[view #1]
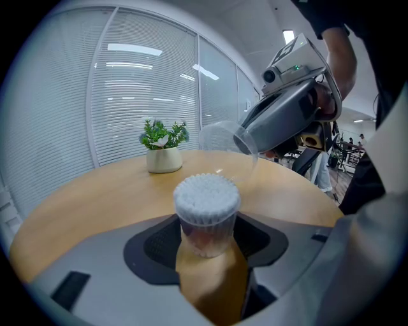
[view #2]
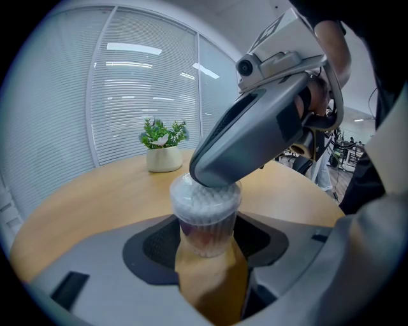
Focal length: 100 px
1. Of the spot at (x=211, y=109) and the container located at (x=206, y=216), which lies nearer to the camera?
The container located at (x=206, y=216)
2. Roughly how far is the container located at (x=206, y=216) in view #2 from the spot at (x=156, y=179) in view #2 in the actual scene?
23.6 cm
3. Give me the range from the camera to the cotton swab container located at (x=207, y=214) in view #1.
5.6 cm
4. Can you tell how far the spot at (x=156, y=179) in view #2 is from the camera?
25.5 cm
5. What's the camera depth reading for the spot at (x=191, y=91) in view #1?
92.5 cm
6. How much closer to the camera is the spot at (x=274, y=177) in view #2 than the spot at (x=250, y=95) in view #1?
185.0 cm
